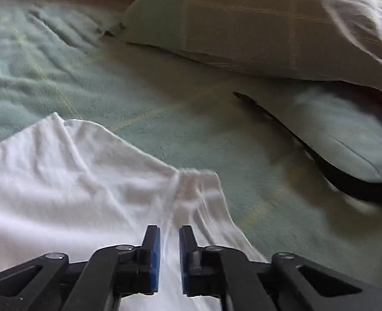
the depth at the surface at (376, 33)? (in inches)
12.5 inches
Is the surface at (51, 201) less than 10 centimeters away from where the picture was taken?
no
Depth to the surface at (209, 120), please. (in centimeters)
33.2 centimeters
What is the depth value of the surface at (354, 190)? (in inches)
10.3 inches
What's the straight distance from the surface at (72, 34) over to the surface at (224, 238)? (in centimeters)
43.4 centimeters
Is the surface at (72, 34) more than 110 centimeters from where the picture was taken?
no
